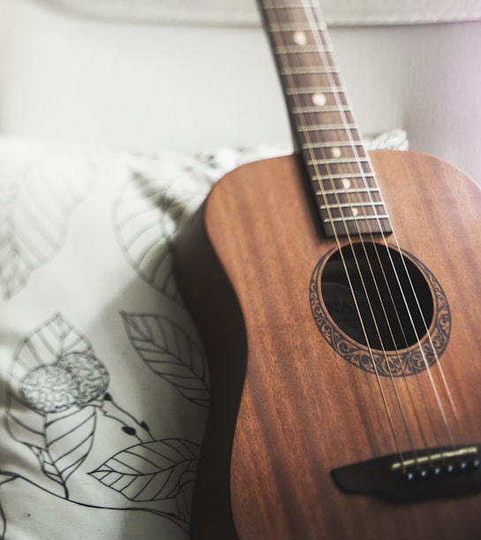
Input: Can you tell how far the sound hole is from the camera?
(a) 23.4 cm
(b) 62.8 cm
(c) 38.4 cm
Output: b
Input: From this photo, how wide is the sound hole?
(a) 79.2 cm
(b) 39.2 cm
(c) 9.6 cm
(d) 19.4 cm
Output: c
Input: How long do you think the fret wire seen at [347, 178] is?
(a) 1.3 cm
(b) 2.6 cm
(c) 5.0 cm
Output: c
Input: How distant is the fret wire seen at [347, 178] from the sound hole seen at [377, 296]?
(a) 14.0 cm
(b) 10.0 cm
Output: b
